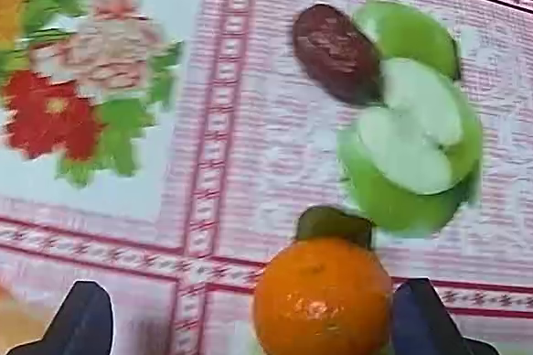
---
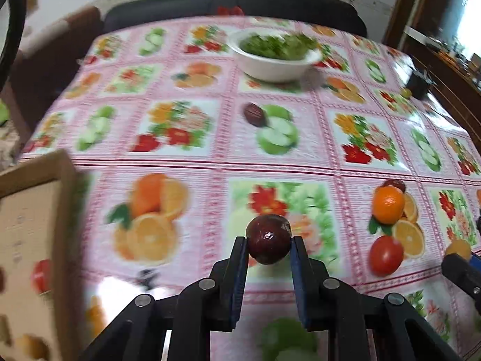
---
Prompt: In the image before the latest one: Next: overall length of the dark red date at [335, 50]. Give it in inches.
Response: 1.5 inches

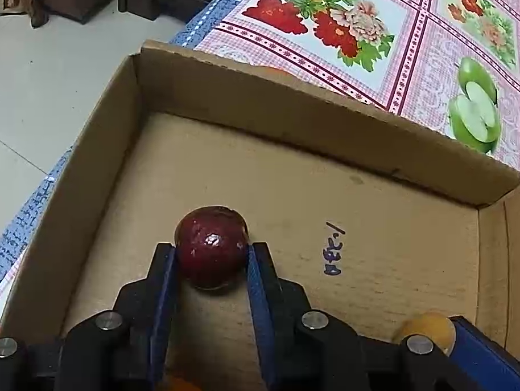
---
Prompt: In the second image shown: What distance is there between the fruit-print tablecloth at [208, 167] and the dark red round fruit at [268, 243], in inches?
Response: 4.7 inches

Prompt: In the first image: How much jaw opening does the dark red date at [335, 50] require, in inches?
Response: 0.9 inches

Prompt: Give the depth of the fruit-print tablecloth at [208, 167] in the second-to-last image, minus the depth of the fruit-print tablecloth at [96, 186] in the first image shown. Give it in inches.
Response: 1.9 inches

